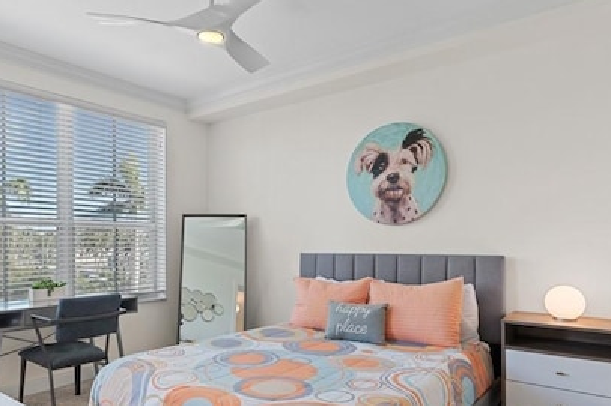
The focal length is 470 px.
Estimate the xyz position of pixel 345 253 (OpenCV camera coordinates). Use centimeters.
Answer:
(33, 44, 404)

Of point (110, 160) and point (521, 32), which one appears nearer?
point (521, 32)

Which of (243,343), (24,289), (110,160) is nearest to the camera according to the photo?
(243,343)

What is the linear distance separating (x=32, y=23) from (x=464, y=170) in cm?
319

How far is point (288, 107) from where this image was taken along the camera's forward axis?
4.56m

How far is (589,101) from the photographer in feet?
10.6

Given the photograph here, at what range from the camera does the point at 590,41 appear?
3242 mm

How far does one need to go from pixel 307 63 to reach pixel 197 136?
1679 mm

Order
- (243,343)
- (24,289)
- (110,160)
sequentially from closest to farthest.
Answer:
(243,343) < (24,289) < (110,160)

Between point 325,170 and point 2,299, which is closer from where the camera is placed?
point 2,299

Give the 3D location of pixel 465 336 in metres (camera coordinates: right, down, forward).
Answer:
(1.05, 0.89, 3.16)

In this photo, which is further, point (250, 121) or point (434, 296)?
point (250, 121)

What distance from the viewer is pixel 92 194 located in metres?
4.02

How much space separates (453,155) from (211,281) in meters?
2.48

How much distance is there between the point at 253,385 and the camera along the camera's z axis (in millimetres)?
2055

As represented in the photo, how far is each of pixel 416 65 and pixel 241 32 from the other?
1.32 metres

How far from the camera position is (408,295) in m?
3.20

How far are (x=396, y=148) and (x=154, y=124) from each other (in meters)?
2.36

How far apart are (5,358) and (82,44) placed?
2441 millimetres

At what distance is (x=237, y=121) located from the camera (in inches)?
194

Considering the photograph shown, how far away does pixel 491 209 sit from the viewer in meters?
3.49

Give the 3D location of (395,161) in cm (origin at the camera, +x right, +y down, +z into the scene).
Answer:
(70, -32, 386)

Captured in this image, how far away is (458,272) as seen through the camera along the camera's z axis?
11.4ft
